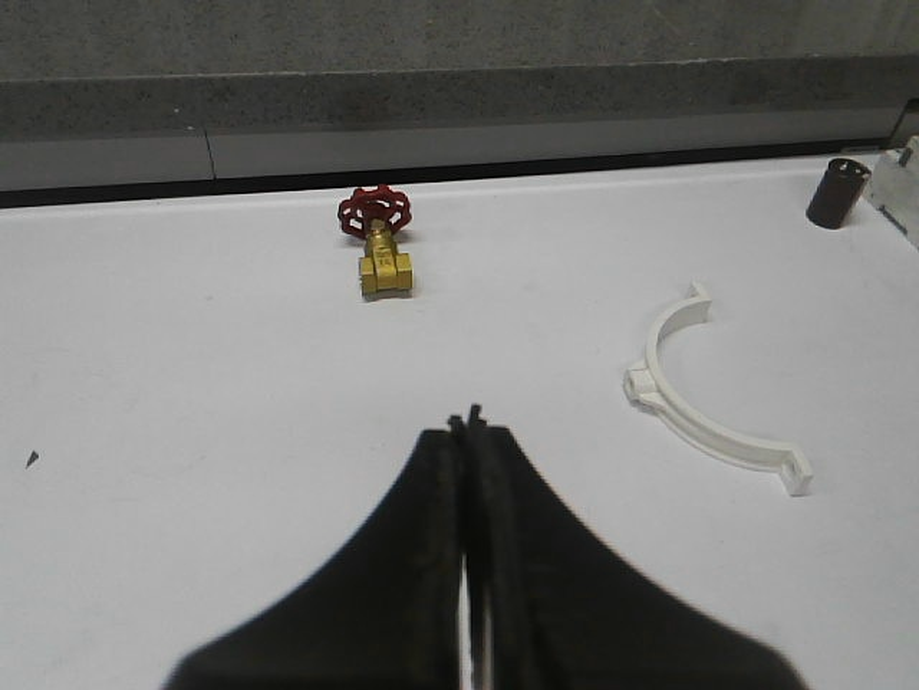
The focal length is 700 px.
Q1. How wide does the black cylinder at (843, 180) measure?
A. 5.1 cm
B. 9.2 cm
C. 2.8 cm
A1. C

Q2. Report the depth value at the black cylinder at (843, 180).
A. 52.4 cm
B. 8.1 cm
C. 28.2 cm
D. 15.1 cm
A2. A

